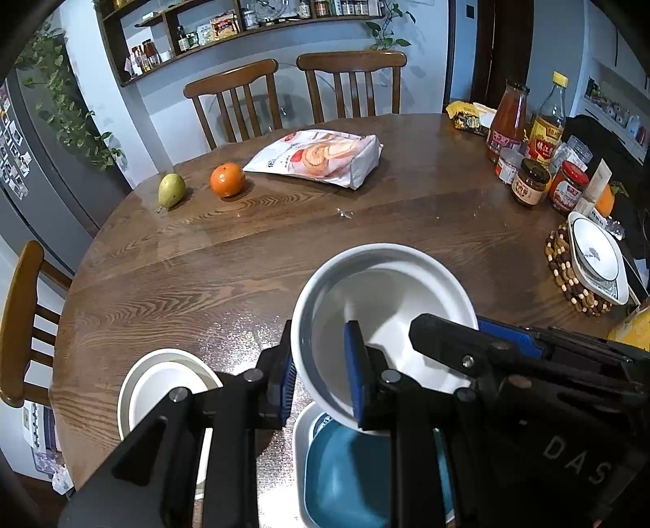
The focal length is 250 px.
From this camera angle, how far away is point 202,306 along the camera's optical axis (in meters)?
0.277

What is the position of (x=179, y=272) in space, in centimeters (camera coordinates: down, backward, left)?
(1.0, -31.3, 21.0)

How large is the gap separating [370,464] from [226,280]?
0.858ft

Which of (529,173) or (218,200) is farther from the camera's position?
(218,200)

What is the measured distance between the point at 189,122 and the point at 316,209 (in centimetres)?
126.3

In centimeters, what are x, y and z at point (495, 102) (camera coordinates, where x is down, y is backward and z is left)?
(-219.5, -223.5, -228.2)

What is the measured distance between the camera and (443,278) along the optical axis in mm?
112

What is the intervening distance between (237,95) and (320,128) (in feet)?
2.367

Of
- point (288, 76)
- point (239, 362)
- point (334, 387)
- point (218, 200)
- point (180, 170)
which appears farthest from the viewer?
point (288, 76)

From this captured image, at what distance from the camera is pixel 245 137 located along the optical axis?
1051mm

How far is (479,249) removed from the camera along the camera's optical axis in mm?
284

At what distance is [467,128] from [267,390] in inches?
25.58

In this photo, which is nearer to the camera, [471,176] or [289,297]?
[289,297]

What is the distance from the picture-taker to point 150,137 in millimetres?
983

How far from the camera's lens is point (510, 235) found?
0.292m

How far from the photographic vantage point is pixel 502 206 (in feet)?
1.071

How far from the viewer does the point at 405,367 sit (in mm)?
125

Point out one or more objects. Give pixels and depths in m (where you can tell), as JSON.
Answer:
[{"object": "pear", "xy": [172, 189], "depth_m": 0.378}, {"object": "snack bag", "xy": [320, 156], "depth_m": 0.345}, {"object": "beaded trivet", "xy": [560, 264]}, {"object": "white bowl", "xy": [386, 300], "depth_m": 0.130}, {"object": "white plate", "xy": [162, 385], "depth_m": 0.181}, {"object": "round wooden table", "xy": [243, 260], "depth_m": 0.313}]
